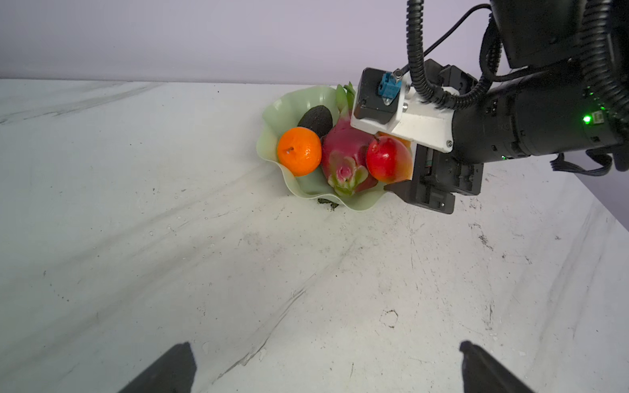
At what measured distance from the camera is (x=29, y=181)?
13.45 inches

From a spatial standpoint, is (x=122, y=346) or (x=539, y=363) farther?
(x=539, y=363)

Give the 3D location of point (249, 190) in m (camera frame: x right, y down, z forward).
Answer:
(-0.090, -0.007, 0.387)

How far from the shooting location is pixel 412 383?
0.908 feet

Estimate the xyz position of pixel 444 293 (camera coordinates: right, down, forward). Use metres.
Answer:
(0.174, 0.121, 0.345)

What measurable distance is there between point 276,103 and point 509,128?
30.5 cm

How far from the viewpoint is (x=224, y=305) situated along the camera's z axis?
294 millimetres

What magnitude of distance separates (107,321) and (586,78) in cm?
41.0

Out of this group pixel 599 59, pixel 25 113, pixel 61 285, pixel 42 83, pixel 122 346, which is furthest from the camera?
pixel 42 83

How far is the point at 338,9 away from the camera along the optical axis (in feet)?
1.647

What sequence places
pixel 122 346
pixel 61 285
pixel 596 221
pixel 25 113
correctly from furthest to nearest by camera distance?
pixel 596 221, pixel 25 113, pixel 61 285, pixel 122 346

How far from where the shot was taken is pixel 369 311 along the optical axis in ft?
1.033

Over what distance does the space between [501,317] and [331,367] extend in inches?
9.44

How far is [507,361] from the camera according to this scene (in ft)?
1.003

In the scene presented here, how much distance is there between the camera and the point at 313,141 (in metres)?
0.354

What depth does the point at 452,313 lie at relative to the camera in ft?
1.082

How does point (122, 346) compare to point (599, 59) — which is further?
point (122, 346)

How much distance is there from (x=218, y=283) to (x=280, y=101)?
255 mm

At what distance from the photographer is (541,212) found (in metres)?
0.470

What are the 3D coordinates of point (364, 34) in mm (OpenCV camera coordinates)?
(103, -304, 549)

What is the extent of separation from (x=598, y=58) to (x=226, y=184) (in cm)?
37.3

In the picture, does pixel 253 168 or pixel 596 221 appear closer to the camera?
pixel 253 168

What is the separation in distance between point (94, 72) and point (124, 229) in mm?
316
